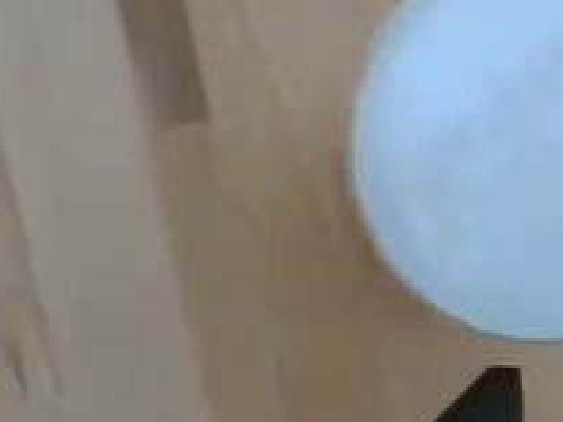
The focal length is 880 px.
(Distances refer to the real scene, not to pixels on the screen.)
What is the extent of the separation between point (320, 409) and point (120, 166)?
0.347ft

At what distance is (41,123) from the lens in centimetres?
31.1

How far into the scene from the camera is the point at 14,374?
0.308m

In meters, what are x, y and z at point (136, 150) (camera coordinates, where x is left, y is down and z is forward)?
(0.046, -0.020, 0.311)

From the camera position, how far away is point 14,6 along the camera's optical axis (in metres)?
0.313

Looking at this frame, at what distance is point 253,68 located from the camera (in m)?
0.164

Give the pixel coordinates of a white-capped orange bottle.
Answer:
(537,144)

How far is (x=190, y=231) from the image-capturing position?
1.018 ft

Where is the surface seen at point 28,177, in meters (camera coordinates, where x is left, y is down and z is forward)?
(0.079, -0.010, 0.311)

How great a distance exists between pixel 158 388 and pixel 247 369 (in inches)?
1.16

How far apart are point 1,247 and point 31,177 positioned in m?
0.024

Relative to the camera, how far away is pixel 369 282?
1.016ft

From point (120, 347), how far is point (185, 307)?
0.080 ft

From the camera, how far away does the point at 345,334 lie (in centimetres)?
30.9

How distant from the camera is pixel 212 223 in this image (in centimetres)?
31.0
